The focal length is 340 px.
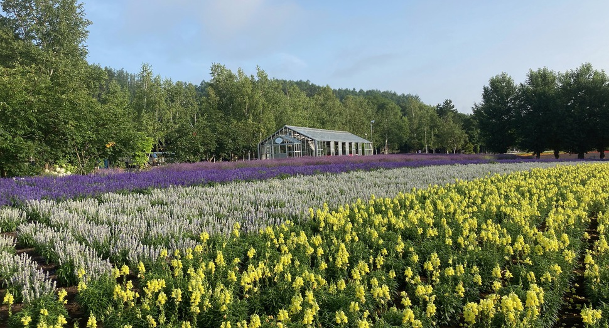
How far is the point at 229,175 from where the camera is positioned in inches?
470

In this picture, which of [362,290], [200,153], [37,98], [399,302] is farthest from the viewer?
[200,153]

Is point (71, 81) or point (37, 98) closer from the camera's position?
point (37, 98)

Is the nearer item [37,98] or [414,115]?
[37,98]

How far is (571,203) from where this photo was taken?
670 centimetres

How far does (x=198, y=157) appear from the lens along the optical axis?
1214 inches

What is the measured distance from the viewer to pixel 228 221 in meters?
5.43

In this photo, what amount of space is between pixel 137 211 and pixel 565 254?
6.55 metres

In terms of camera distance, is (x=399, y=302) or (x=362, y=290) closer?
(x=362, y=290)

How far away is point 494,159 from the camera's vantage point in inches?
1176

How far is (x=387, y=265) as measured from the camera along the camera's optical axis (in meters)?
4.13

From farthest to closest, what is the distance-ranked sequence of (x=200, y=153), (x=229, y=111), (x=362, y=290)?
(x=229, y=111)
(x=200, y=153)
(x=362, y=290)

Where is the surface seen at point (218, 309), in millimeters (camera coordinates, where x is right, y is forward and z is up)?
(-718, 2861, -1211)

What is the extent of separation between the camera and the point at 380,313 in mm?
3283

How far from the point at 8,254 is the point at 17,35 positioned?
36357mm

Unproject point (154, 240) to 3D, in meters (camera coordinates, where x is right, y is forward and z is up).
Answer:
(-1.95, 4.47, -1.00)

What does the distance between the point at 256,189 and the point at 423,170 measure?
8.01 meters

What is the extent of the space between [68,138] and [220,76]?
3503 centimetres

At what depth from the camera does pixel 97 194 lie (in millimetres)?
8023

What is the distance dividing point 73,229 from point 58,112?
1173 centimetres

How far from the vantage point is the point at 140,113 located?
117 ft

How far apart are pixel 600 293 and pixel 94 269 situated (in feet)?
17.3

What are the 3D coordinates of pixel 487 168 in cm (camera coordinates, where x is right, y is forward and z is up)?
(846, 1591, -20)
